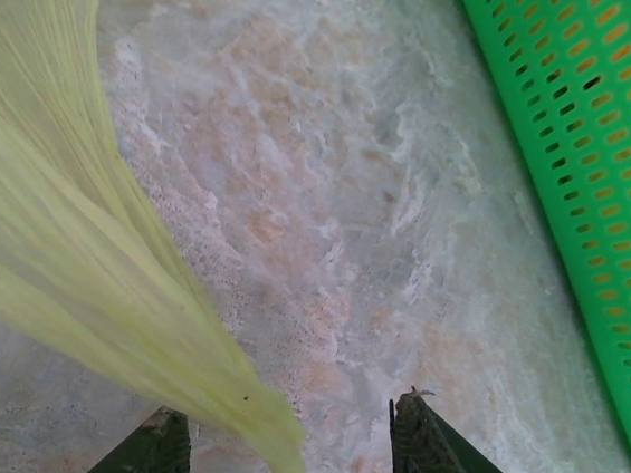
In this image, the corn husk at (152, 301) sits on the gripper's left.
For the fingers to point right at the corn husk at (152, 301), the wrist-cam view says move up.
